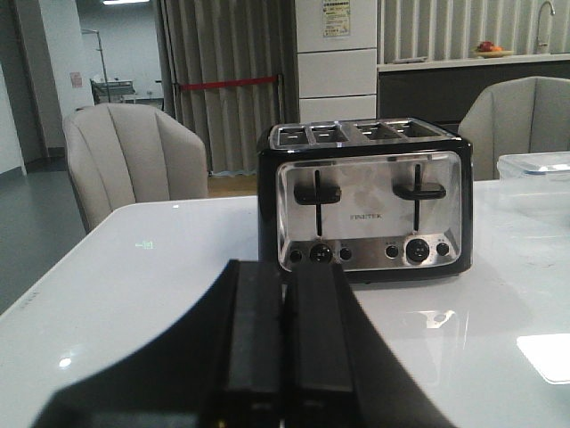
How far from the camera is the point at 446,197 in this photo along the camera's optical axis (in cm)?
50.4

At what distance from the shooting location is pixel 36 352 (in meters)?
0.451

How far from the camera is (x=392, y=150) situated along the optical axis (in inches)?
19.28

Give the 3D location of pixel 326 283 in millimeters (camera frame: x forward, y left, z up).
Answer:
(105, -10, -22)

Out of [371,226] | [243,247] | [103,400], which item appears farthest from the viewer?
[243,247]

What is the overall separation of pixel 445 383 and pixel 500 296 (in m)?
0.172

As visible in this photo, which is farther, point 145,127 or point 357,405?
point 145,127

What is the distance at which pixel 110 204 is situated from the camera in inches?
58.69

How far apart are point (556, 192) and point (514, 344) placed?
40.3cm

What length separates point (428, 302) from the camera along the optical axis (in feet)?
1.626

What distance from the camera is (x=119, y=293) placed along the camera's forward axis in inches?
22.08

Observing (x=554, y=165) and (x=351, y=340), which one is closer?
(x=351, y=340)

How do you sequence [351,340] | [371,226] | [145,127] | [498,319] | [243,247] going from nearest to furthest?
[351,340] < [498,319] < [371,226] < [243,247] < [145,127]

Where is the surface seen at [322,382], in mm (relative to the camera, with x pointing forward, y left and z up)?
(72, -6, -31)

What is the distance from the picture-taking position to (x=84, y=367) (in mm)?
422

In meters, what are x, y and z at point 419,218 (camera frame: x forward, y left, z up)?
(0.513, -0.157, -0.028)

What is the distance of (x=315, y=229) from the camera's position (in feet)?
1.701

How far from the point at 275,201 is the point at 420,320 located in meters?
0.202

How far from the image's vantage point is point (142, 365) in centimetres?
7.1

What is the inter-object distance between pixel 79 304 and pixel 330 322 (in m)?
0.532

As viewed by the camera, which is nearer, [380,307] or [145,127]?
[380,307]

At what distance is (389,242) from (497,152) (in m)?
1.348
